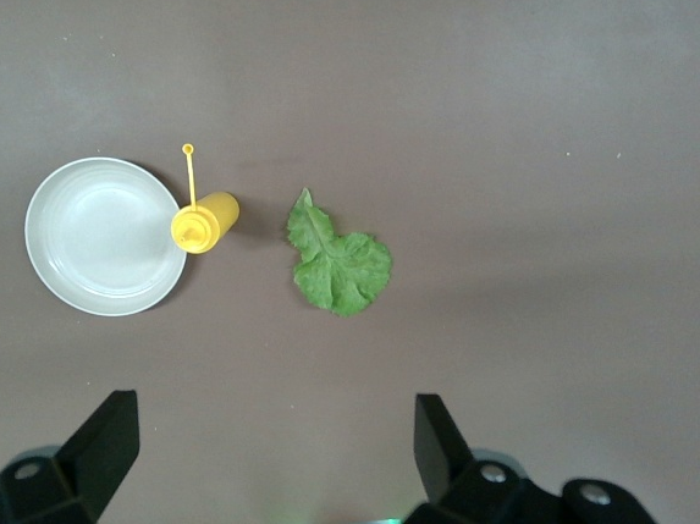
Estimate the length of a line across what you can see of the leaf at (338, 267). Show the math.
Real size ≈ 14.1 cm
Edges: (287, 230), (376, 295)
Apparent size = √((376 - 287)² + (295 - 230)²) = 110 px
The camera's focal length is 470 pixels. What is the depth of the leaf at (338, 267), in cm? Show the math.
Distance from the camera = focal length × real size / apparent size = 470 × 14.1 / 110 = 60.2 cm
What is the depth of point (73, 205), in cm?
58.3
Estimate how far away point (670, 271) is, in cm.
60.8
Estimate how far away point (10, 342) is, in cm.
62.3
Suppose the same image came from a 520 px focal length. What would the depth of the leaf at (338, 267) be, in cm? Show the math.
Distance from the camera = focal length × real size / apparent size = 520 × 14.1 / 110 = 66.7 cm
